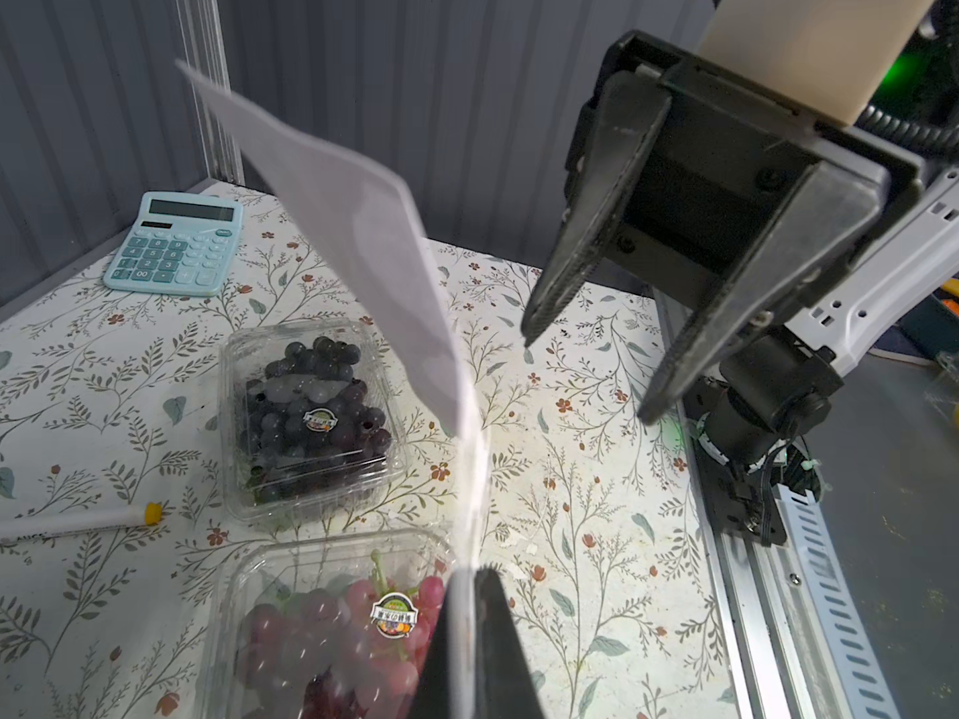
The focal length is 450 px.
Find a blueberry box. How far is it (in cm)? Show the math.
Pixel: (312, 447)
Endpoints: (221, 431), (390, 409)
Span in the image = √((390 - 221)² + (431 - 409)²) = 170 px
Actual span ≈ 12.8 cm
Depth = focal length × actual span / span in the image = 450 × 12.8 / 170 = 33.9 cm
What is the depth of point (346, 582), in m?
0.33
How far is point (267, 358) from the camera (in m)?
0.40
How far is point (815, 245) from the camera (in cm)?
11.7
